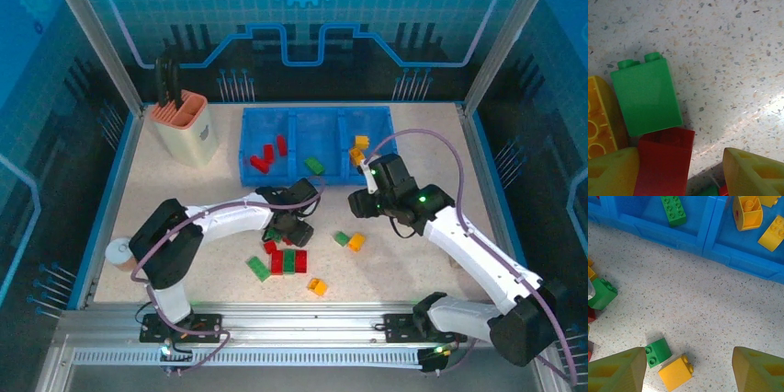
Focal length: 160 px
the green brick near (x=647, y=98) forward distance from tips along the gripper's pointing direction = 0.4 in
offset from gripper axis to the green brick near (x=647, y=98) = left by 0.7 in and up by 1.3 in
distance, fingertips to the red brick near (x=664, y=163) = 0.4 in
